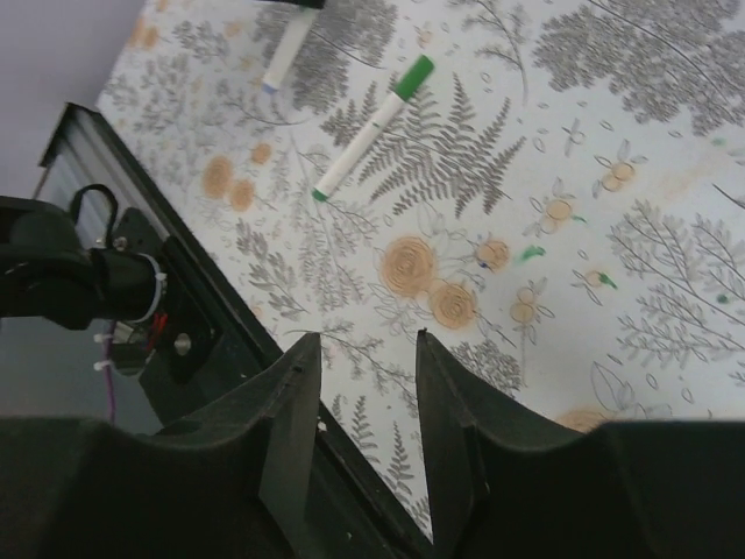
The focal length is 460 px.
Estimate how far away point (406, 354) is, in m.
0.29
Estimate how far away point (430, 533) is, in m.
0.27
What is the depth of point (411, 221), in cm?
30.2
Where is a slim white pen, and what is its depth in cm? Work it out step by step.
Pixel: (423, 66)
Endpoints: (316, 198), (429, 60)
Apparent size = √((429 - 316)² + (198 - 60)²) = 178 px
Real size ≈ 12.2 cm
Distance from the camera = focal length × real size / apparent size = 460 × 12.2 / 178 = 31.5 cm
